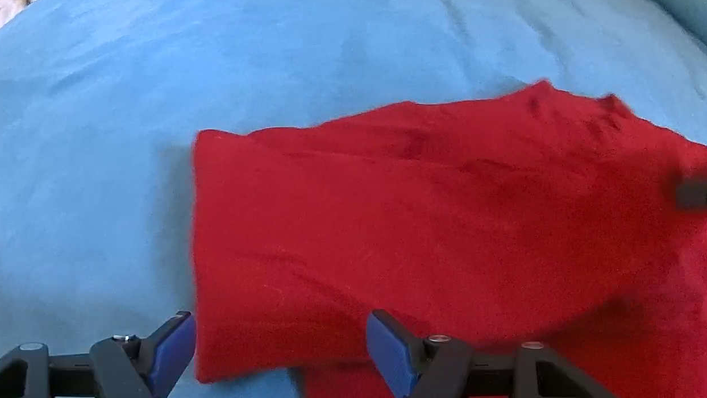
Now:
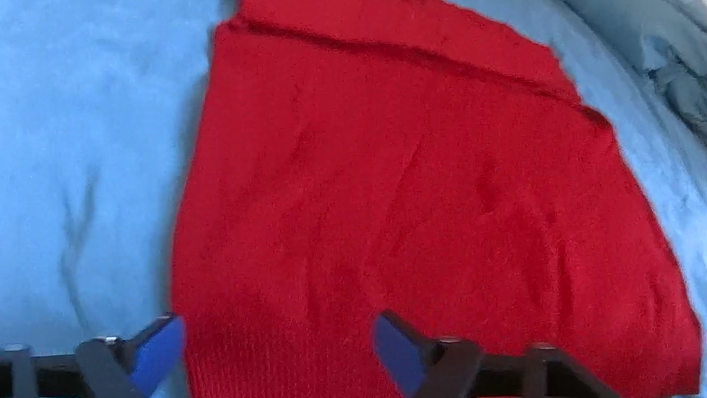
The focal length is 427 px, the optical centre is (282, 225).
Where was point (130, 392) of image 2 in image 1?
on the gripper
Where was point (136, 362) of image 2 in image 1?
on the gripper
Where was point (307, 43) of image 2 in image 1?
hidden
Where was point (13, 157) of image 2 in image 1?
out of view
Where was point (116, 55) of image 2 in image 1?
out of view
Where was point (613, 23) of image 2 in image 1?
out of view
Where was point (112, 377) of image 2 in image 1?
on the gripper
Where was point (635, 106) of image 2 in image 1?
out of view
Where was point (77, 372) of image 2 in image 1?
on the gripper
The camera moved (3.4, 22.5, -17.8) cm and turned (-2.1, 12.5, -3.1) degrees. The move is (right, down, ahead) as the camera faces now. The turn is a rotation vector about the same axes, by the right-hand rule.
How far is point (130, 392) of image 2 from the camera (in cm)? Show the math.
Match in image 1: it moves with the camera, so can't triangulate
Estimated depth ≈ 7.6 cm
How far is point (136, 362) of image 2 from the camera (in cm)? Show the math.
Match in image 1: it moves with the camera, so can't triangulate
Estimated depth ≈ 10.6 cm
